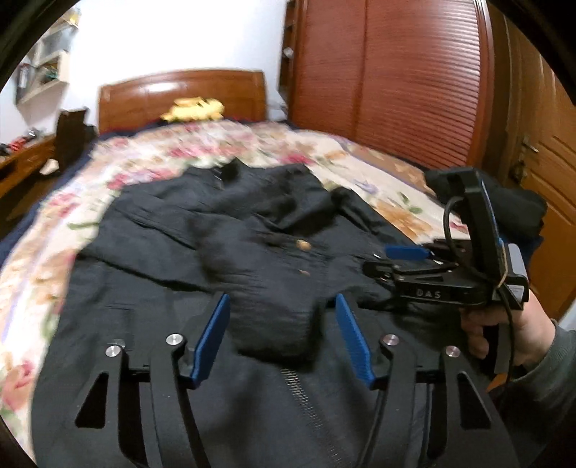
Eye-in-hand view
slatted wardrobe pixel: x=389, y=79
